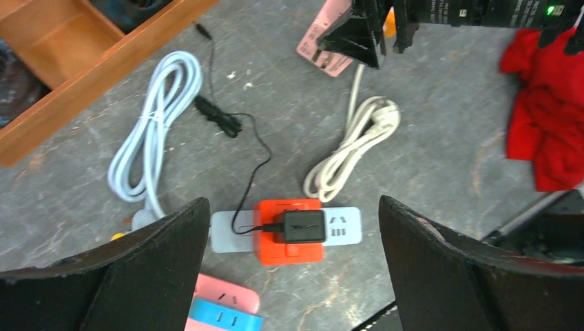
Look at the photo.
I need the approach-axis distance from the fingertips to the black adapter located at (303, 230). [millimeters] 28
